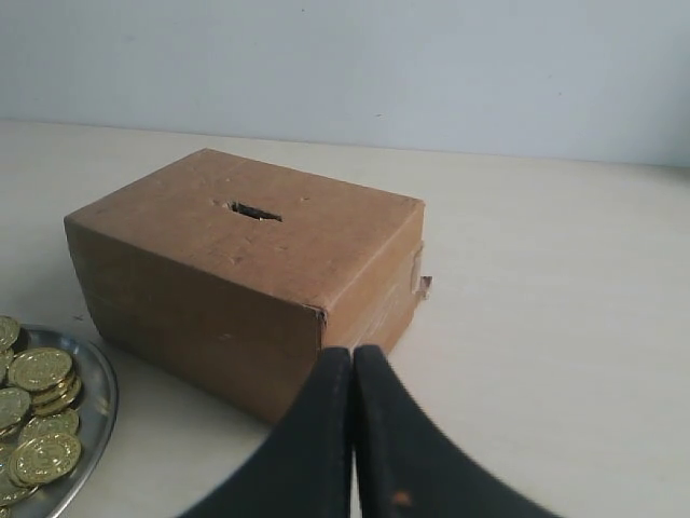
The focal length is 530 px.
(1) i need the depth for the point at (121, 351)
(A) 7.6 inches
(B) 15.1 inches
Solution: (B) 15.1 inches
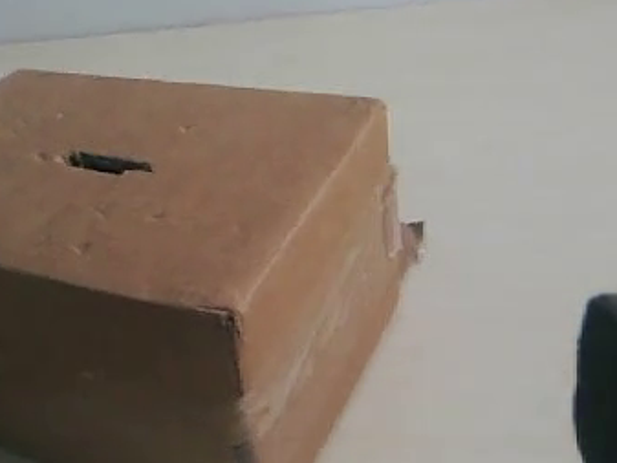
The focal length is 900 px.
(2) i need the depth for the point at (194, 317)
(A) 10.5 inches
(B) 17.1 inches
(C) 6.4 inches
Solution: (A) 10.5 inches
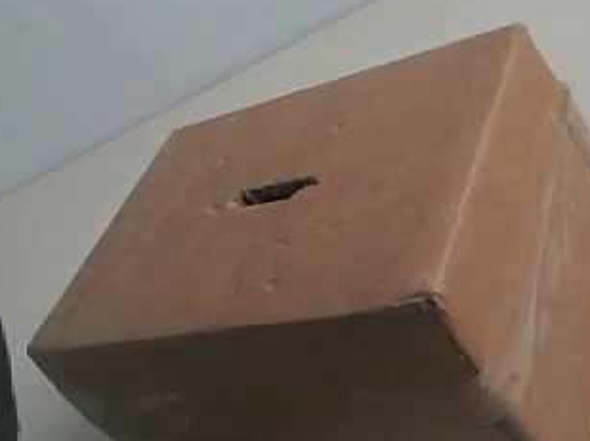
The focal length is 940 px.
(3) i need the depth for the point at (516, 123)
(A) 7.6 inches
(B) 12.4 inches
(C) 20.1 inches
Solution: (B) 12.4 inches
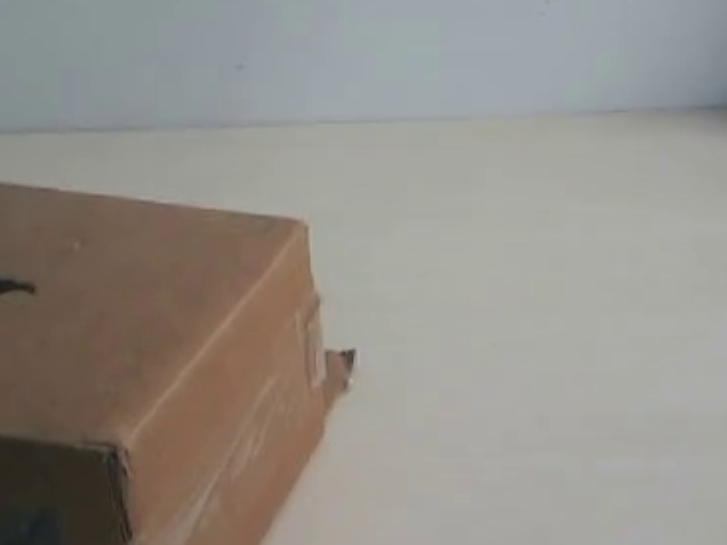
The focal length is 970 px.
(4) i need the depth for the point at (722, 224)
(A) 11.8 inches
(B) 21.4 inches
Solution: (B) 21.4 inches
